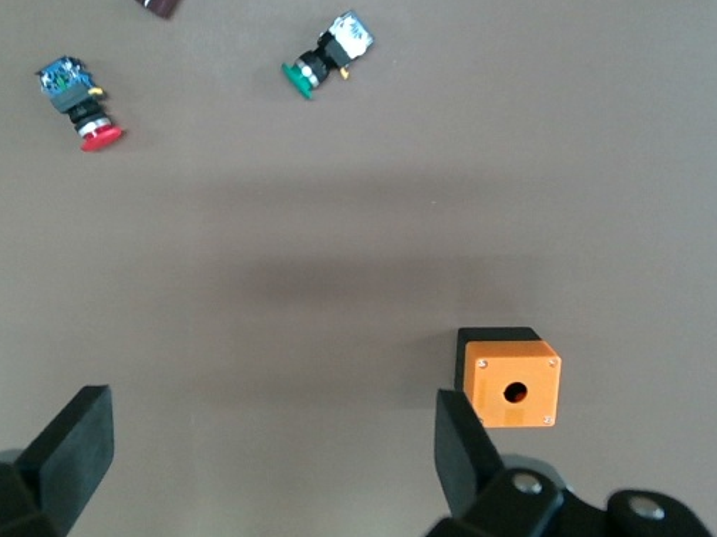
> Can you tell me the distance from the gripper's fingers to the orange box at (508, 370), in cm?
38.8cm
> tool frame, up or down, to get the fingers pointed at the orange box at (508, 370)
down
